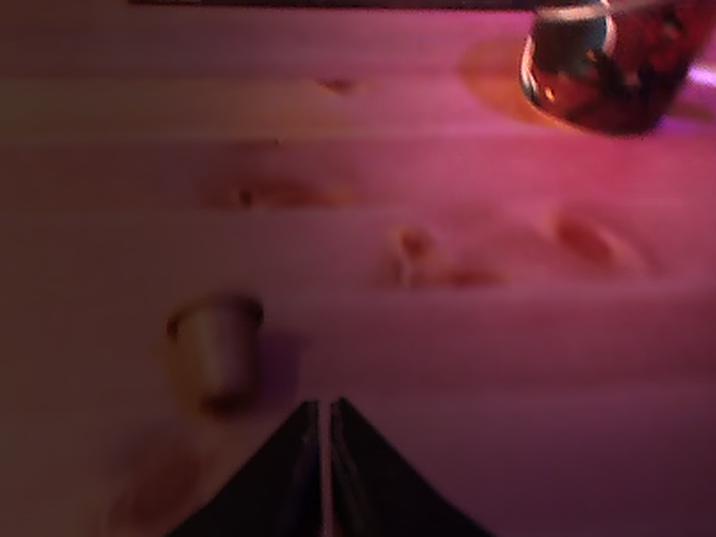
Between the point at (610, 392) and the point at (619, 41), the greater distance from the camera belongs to the point at (619, 41).
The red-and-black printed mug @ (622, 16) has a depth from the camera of 33.1 centimeters.
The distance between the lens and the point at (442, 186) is 33.4 centimeters.
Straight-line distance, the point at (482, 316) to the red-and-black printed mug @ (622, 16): 14.0 centimeters.
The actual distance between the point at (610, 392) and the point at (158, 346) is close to 14.6 centimeters.
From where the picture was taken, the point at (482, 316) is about 28.5 centimeters away.
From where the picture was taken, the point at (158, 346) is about 25.5 centimeters away.
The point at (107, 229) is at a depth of 28.8 centimeters.
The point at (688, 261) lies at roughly 32.2 centimeters from the camera.
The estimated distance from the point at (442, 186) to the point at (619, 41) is 9.3 centimeters.
